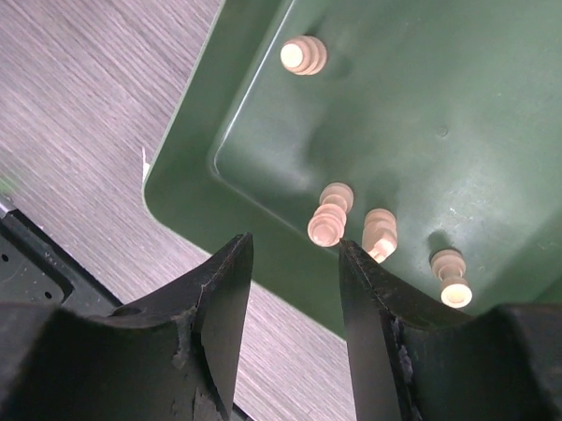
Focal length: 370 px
To line the gripper up with the green tray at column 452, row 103, it needs to move 7.2 centimetres right.
The camera depth at the green tray is 16.8 centimetres.
